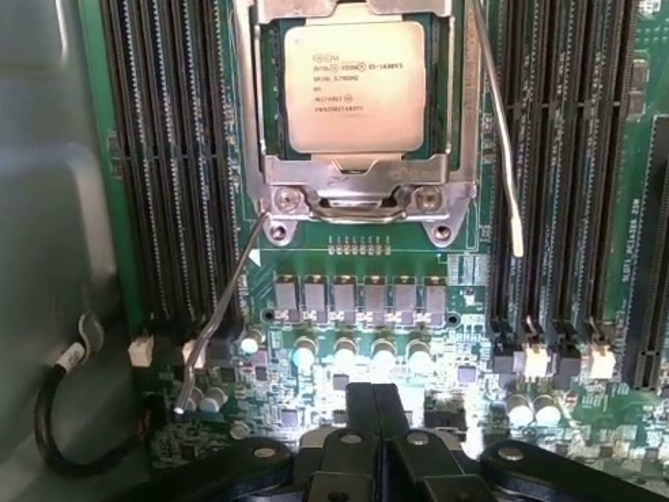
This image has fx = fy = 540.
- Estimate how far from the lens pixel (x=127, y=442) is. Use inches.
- 7.7 in.
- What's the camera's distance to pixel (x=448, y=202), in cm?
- 17.4 cm.
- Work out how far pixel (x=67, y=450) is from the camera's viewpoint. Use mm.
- 172 mm.
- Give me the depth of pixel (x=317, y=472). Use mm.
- 93 mm.
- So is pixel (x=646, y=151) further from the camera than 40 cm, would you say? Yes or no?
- No.
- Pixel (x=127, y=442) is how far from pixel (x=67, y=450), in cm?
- 2.6 cm.
